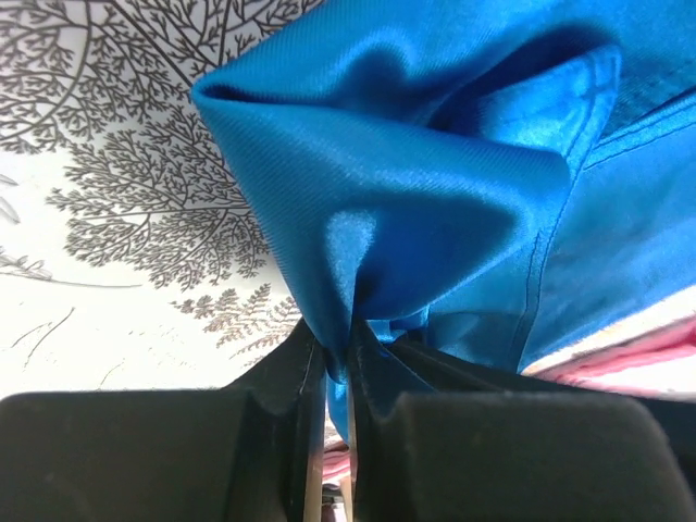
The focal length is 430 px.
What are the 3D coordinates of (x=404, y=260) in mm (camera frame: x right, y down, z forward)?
(18, -1, 120)

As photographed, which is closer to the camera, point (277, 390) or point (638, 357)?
point (277, 390)

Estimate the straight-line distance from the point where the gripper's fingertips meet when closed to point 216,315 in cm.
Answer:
4.4

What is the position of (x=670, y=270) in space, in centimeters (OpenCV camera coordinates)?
(16.4, 0.3, 20.9)

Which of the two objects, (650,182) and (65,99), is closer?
(65,99)

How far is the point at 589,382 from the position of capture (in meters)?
0.34

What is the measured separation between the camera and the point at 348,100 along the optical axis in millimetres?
91

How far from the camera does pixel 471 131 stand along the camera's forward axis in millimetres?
105

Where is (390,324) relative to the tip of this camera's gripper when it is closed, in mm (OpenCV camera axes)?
(20, 4, 7)

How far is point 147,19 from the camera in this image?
7.3 centimetres

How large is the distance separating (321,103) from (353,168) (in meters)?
0.01

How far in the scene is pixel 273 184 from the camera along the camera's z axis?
90 millimetres

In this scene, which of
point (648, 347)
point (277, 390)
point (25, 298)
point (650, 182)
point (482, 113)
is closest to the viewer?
point (277, 390)

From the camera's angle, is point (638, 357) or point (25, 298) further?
point (638, 357)

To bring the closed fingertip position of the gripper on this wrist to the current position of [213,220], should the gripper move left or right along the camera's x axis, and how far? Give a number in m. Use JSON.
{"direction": "left", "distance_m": 0.033}

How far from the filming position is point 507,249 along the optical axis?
0.12 meters

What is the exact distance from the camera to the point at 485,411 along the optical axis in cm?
3.2

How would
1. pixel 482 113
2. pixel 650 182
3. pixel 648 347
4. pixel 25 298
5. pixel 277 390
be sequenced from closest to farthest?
pixel 277 390
pixel 482 113
pixel 25 298
pixel 650 182
pixel 648 347

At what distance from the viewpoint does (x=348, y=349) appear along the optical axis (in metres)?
0.12

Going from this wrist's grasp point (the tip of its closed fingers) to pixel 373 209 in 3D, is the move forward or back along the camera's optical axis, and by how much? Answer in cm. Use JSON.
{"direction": "back", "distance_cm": 5.0}

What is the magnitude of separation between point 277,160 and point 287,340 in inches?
1.82

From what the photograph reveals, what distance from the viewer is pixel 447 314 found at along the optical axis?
0.18 meters

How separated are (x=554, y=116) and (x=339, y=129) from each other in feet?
0.19

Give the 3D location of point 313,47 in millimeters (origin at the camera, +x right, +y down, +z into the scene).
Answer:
(-5, -41, 80)

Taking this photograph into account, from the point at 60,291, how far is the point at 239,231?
5.7 centimetres

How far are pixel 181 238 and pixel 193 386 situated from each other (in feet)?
0.35

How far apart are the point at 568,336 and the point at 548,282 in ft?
0.25
